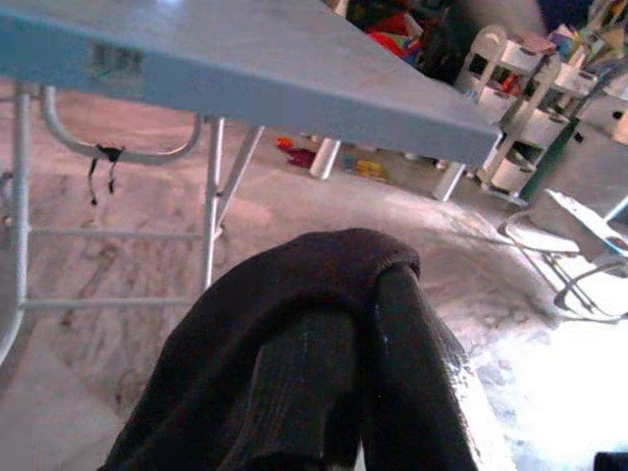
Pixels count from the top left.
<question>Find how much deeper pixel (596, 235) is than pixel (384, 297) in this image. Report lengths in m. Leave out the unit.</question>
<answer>1.341</answer>
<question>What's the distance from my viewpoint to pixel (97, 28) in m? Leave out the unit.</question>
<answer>0.271</answer>
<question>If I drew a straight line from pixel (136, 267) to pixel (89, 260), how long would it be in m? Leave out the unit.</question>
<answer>0.116</answer>
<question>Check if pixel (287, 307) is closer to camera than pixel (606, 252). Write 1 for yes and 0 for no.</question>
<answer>1</answer>
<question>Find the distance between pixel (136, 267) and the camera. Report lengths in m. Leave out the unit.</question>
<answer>1.054</answer>
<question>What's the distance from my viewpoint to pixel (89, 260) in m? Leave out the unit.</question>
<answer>1.030</answer>
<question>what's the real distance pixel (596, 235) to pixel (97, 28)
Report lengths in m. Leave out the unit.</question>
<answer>1.633</answer>
